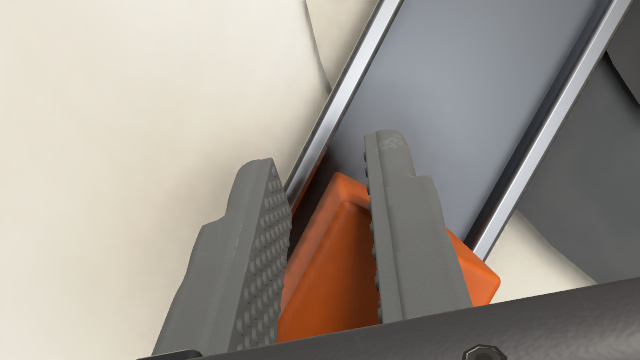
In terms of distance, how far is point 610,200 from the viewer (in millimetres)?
222

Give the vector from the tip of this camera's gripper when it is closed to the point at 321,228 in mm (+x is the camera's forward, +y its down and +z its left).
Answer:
(7, 15, 1)

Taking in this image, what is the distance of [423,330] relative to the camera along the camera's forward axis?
0.065m

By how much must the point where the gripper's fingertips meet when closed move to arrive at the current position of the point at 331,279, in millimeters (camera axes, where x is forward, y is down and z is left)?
(-5, 28, -1)

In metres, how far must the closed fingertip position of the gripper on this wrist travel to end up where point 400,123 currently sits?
0.065

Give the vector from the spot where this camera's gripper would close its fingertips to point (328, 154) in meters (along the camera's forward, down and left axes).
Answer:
(0.056, -0.009, -0.001)

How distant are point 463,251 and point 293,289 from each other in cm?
5.2

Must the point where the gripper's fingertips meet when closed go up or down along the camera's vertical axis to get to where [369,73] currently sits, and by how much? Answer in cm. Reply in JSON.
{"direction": "up", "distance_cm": 3.9}

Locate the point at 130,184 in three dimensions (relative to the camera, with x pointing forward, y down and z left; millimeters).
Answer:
(233, 2, 80)

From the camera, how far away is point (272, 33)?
22.5 centimetres

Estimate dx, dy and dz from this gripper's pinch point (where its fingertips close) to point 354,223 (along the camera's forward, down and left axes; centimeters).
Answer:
(-0.7, 1.3, -0.7)

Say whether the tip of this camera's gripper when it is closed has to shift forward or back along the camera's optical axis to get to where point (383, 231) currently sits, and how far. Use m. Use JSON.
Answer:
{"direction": "back", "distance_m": 0.048}

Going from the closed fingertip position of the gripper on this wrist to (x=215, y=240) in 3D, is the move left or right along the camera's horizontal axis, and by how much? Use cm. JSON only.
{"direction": "left", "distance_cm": 2.5}

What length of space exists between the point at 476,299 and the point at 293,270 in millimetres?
59

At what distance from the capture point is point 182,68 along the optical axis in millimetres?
227

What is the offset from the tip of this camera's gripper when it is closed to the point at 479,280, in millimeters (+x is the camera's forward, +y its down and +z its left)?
(-4, 29, -42)

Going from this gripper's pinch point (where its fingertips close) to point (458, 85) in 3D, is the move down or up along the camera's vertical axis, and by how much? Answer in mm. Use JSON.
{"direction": "up", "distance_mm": 34}

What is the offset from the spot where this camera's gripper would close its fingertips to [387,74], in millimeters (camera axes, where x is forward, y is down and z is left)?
(52, -38, -23)

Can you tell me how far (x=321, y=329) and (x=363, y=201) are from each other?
0.125 feet

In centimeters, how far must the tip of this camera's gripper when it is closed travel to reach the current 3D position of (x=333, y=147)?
5.7
